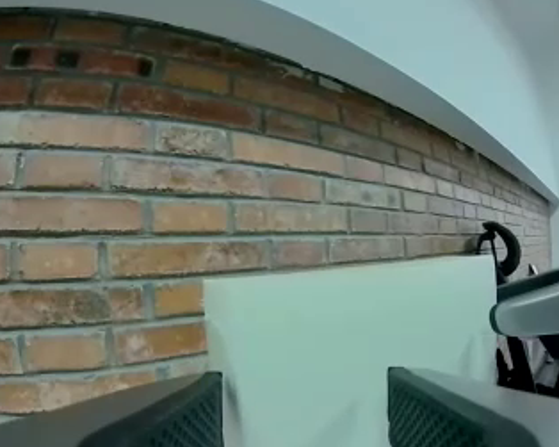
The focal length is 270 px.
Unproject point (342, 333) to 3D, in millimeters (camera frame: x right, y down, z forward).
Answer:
(23, 40, 91)

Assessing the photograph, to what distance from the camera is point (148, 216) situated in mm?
362

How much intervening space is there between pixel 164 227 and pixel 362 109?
505 millimetres

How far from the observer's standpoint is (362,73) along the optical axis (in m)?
0.49

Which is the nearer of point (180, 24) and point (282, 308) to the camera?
point (282, 308)

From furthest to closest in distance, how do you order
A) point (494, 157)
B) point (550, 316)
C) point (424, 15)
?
point (494, 157) > point (424, 15) > point (550, 316)

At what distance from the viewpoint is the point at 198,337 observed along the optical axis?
14.46 inches

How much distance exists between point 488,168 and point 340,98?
898 millimetres

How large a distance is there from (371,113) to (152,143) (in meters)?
0.50

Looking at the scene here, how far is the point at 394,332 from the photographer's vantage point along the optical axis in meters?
0.10

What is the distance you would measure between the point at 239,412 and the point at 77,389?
0.36 meters

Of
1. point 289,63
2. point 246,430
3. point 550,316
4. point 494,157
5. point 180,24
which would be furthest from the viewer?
point 494,157

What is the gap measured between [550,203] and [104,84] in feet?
10.17

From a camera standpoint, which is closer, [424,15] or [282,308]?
[282,308]

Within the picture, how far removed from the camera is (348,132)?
0.57 m

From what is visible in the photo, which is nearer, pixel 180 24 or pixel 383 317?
pixel 383 317

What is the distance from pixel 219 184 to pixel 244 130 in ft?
0.35

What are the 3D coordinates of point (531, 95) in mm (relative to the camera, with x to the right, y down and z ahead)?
(1829, -1008, 1418)

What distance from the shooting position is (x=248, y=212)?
43.3cm

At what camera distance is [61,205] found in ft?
1.01

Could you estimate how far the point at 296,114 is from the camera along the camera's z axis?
19.87 inches

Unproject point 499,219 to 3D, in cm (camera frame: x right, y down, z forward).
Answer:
(99.6, -3.3, 99.7)

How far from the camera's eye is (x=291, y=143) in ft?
1.61
